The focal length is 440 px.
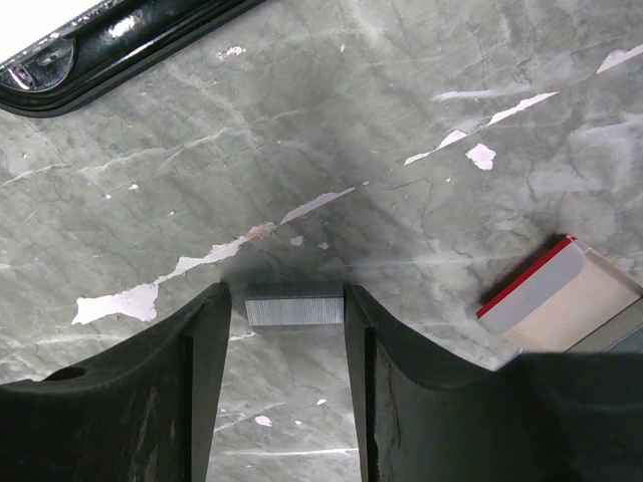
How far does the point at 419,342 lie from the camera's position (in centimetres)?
9.1

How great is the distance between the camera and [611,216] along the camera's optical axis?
0.136 meters

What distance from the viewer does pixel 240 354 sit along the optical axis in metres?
0.169

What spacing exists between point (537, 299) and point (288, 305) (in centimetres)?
7.8

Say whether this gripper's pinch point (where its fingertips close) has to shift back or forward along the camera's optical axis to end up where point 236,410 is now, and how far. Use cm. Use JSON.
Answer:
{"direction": "forward", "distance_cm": 3.8}

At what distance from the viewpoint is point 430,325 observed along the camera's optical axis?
0.161m

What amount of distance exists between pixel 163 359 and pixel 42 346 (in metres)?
0.117

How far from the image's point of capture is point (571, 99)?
4.58 inches

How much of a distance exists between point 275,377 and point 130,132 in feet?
0.355

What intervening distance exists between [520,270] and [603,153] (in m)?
0.043

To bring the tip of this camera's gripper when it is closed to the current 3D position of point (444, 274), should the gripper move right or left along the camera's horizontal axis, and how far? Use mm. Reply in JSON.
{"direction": "right", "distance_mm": 53}

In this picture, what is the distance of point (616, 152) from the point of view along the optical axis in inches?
4.90

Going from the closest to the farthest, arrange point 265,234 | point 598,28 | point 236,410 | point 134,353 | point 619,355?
point 619,355 → point 134,353 → point 598,28 → point 265,234 → point 236,410

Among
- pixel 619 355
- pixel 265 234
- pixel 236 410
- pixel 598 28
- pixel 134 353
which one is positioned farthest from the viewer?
pixel 236 410

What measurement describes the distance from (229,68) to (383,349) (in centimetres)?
7.8

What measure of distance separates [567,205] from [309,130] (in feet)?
0.266

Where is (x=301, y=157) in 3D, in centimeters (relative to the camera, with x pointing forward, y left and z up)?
(12.4, 0.6, 2.4)

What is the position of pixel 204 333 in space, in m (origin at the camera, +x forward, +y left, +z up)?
(0.111, 0.030, -0.024)

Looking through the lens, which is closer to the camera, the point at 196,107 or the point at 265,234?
the point at 196,107

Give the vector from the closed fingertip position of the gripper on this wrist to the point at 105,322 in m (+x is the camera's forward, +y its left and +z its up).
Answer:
(0.010, 0.069, -0.013)

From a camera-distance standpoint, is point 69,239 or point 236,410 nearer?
point 69,239

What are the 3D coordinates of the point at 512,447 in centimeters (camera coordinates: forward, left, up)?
(3.8, -1.6, -1.8)

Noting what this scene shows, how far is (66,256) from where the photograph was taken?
0.467ft

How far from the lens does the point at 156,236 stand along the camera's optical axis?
138 millimetres

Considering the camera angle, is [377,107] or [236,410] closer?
[377,107]

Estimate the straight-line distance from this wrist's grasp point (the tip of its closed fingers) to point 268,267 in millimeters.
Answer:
11

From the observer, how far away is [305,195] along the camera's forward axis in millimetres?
131
